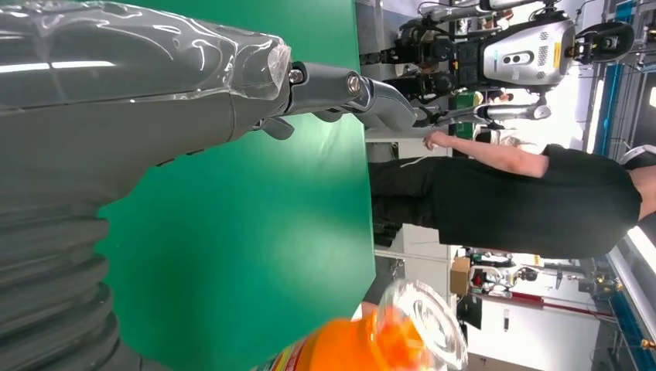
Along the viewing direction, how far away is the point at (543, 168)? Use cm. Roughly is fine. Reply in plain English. From the lens, the point at (543, 168) is about 109 centimetres away.
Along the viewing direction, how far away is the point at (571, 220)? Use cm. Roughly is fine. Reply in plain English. From the lens, the point at (571, 220) is about 107 centimetres away.
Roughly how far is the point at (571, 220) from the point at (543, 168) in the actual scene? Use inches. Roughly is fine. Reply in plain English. The point at (571, 220) and the point at (543, 168) are 7 inches apart.
